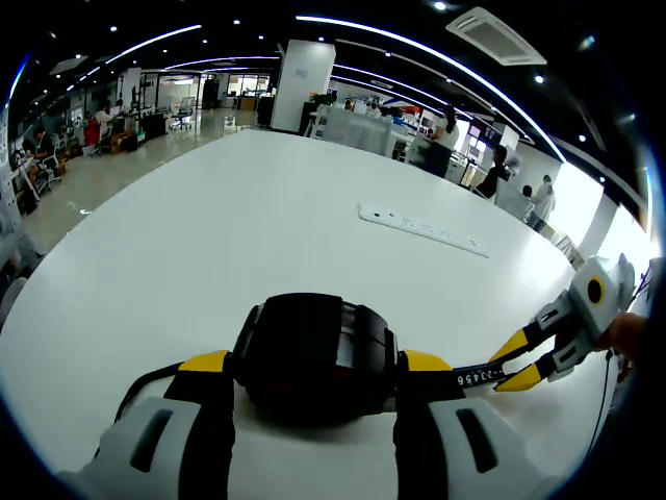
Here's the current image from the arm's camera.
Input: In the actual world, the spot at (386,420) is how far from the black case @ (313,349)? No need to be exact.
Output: About 112mm.
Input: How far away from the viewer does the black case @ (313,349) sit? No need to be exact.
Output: About 75mm.
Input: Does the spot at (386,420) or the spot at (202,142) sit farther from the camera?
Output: The spot at (202,142).
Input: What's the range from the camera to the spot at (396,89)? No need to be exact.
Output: About 4796mm.
